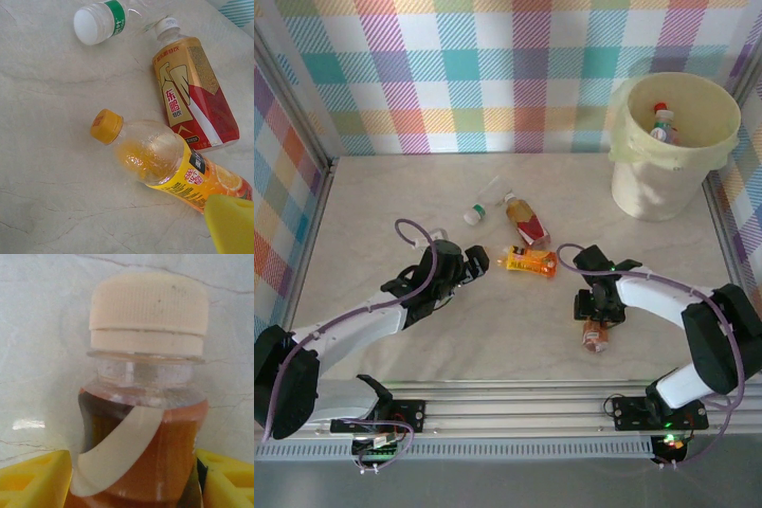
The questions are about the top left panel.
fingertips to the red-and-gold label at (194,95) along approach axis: 164 millimeters.
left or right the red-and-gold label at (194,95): Right.
